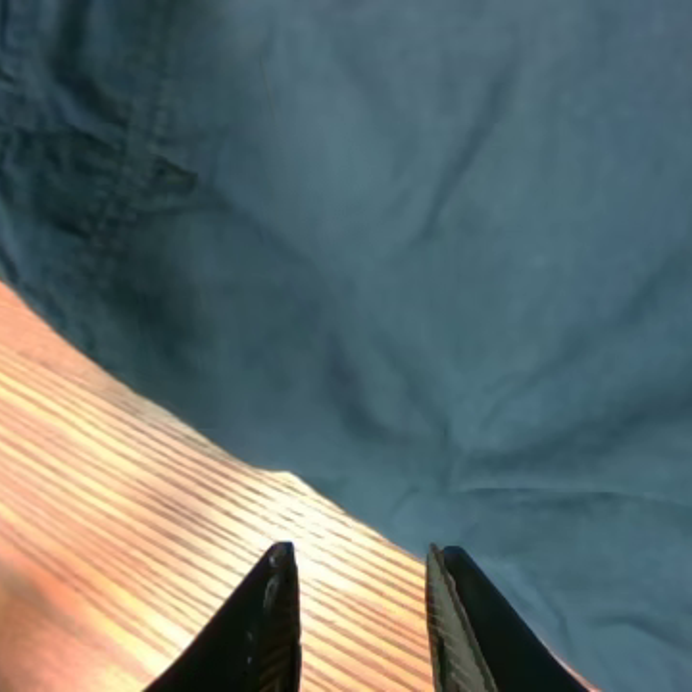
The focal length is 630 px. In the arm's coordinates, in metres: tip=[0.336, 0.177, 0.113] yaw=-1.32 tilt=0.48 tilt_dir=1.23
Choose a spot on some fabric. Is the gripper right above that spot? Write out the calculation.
Fabric: at (539, 260)
Going straight down, the gripper lands at: (527, 392)
Offset right in the picture ≈ 0.002 m
Offset up in the picture ≈ 0.044 m
Picture right, in the arm's axes = (cos(yaw), sin(yaw)) = (cos(-1.32), sin(-1.32)) = (0.248, -0.969)
Picture up, in the arm's axes = (-sin(yaw), cos(yaw)) = (0.969, 0.248)
Move = offset right × picture right + offset up × picture up = 0.002 × (0.248, -0.969) + 0.044 × (0.969, 0.248) = (0.043, 0.009) m
Target = tip + move = (0.336, 0.177) + (0.043, 0.009) = (0.379, 0.186) m
Distance to move = √(0.043² + 0.009²) = 0.044 m
Lined up (within 0.02 m)? 0.044 ≥ 0.02, so no
